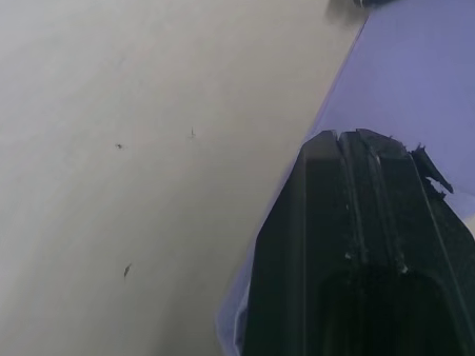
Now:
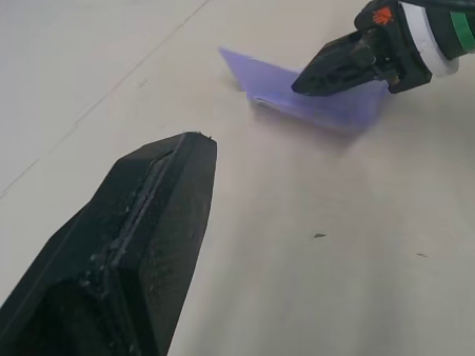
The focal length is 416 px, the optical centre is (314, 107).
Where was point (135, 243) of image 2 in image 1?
on the gripper
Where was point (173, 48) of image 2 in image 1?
out of view
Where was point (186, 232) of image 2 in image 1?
on the gripper
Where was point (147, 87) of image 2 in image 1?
out of view
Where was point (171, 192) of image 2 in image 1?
on the gripper
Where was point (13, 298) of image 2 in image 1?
on the gripper
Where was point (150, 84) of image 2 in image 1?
out of view
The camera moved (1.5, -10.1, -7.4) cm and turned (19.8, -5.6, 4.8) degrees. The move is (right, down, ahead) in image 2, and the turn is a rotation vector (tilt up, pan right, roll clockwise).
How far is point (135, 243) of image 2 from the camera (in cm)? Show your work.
Match in image 1: it moves with the camera, so can't triangulate
Estimated depth ≈ 5.8 cm
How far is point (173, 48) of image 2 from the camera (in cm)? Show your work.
Match in image 1: out of view, so can't triangulate
Estimated depth ≈ 42.3 cm
